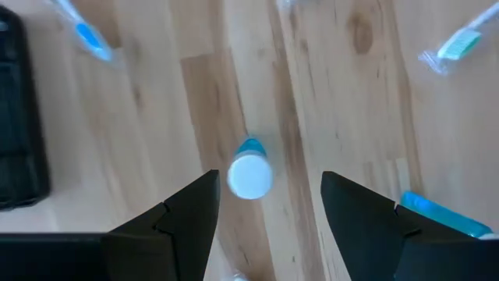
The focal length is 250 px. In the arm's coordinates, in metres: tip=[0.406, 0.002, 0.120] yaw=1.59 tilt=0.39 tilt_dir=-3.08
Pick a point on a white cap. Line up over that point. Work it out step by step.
White cap: pixel (250, 176)
Going straight down, the gripper lands at: (272, 181)
Offset right in the image ≈ -0.011 m
Offset up in the image ≈ 0.003 m
Image right, in the arm's axes = (cos(yaw), sin(yaw)) = (cos(1.59), sin(1.59)) = (-0.019, 1.000)
Image up, in the arm's axes = (-sin(yaw), cos(yaw)) = (-1.000, -0.019)
Move = offset right * image right + offset up * image up = -0.011 * (-0.019, 1.000) + 0.003 * (-1.000, -0.019) = (-0.003, -0.011) m
New position = tip + move = (0.406, 0.002) + (-0.003, -0.011) = (0.403, -0.009) m
Length of the move = sqrt((-0.003)^2 + (-0.011)^2) = 0.011 m
Lined up already (within 0.02 m)? 0.011 < 0.02, so yes
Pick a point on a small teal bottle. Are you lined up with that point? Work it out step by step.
Small teal bottle: pixel (415, 202)
Going straight down, the gripper lands at: (272, 181)
Offset right in the image ≈ 0.124 m
Offset up in the image ≈ -0.027 m
Image right, in the arm's axes = (cos(yaw), sin(yaw)) = (cos(1.59), sin(1.59)) = (-0.019, 1.000)
Image up, in the arm's axes = (-sin(yaw), cos(yaw)) = (-1.000, -0.019)
Move = offset right * image right + offset up * image up = 0.124 * (-0.019, 1.000) + (-0.027) * (-1.000, -0.019) = (0.025, 0.125) m
New position = tip + move = (0.406, 0.002) + (0.025, 0.125) = (0.431, 0.127) m
Length of the move = sqrt(0.025^2 + 0.125^2) = 0.127 m
Lined up (within 0.02 m)? 0.127 >= 0.02, so no
